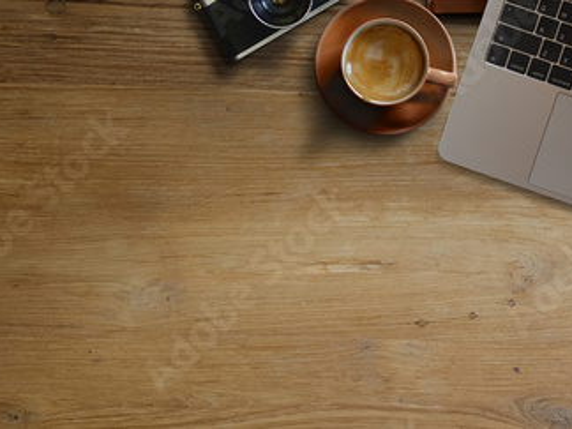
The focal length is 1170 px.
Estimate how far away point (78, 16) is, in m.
1.022
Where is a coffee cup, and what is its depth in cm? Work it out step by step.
Pixel: (389, 62)
Edge pixels: (343, 50), (456, 80)
Span in the image = √((456 − 343)² + (80 − 50)²) = 117 px
Real span ≈ 10.1 cm
Distance from the camera = focal length × real span ÷ span in the image = 1170 × 10.1 ÷ 117 = 101.0 cm
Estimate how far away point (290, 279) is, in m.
1.028
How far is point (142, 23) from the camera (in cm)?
102.3
